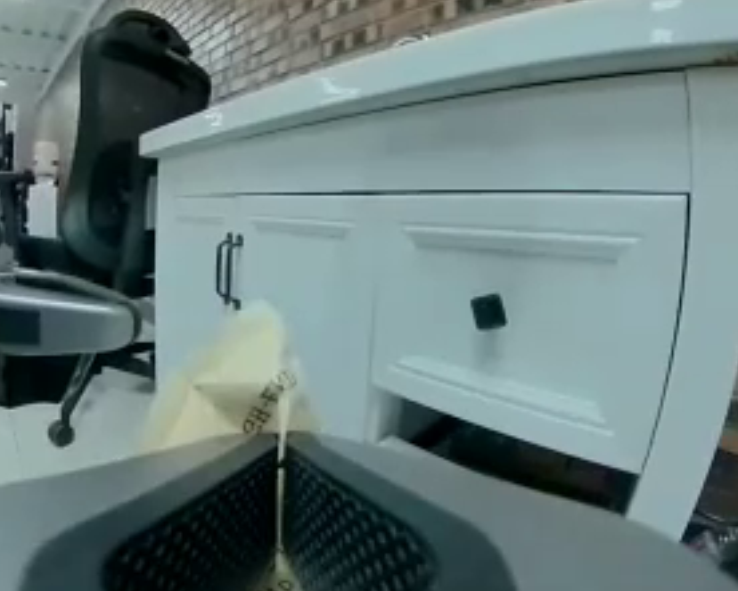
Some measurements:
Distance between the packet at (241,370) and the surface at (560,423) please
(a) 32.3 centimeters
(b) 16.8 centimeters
a
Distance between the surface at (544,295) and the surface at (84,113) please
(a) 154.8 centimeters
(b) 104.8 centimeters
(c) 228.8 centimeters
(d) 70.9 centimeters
b
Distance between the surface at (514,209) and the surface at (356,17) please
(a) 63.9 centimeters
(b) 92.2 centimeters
b
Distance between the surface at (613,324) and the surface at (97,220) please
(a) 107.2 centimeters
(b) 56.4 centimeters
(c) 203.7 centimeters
a
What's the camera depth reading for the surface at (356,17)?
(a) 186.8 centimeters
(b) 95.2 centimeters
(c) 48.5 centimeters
b
